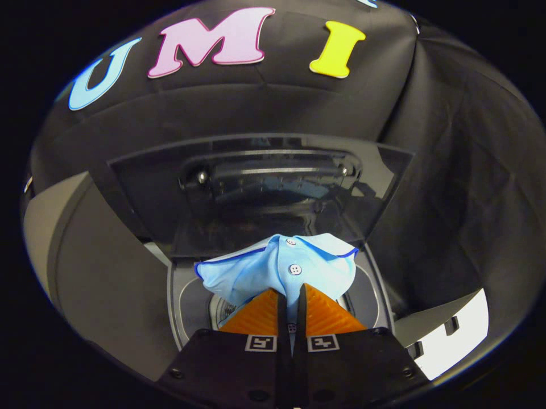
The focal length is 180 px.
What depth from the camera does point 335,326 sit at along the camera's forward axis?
0.242 feet

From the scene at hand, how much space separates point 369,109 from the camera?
559mm

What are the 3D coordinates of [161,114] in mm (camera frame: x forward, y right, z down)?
(452, -388, -343)

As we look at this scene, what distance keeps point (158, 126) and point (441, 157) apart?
1.02m

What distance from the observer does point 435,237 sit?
0.51m

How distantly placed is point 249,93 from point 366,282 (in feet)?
2.18

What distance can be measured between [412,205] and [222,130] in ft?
2.64

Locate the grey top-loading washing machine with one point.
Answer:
[188,295]

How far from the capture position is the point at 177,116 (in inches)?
18.85

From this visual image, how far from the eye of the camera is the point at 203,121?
522mm

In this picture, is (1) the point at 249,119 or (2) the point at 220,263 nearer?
(2) the point at 220,263

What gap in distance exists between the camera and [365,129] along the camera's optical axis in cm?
63.5

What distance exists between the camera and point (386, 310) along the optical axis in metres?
0.23

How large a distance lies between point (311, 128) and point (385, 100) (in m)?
0.36

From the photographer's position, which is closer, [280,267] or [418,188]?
[280,267]

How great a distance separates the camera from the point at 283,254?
15.1 cm

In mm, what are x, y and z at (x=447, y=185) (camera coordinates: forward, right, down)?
(432, 632, -86)

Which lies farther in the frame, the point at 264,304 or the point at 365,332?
the point at 264,304

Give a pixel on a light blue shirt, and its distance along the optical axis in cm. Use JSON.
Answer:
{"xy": [290, 267], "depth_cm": 14.2}
